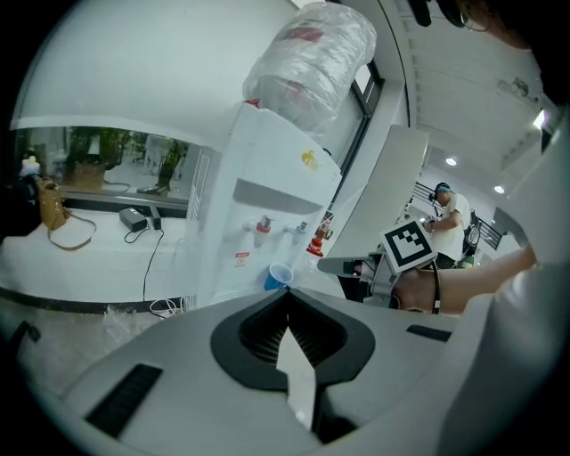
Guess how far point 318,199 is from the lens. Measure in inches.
12.4
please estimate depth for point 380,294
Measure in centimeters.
15.9
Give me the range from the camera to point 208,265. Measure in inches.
8.5
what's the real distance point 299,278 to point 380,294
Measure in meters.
0.641
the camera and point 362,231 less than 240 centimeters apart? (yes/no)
yes
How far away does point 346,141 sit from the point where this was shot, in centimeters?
126.2
